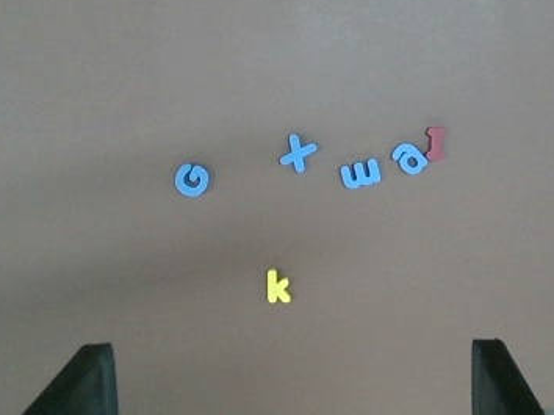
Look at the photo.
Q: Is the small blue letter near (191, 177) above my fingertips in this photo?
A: Yes.
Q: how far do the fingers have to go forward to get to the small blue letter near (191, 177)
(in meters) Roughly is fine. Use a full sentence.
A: The small blue letter near (191, 177) lies ahead of the gripper tips, along the gripper axis, by 0.43 meters.
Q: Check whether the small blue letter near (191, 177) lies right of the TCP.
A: no
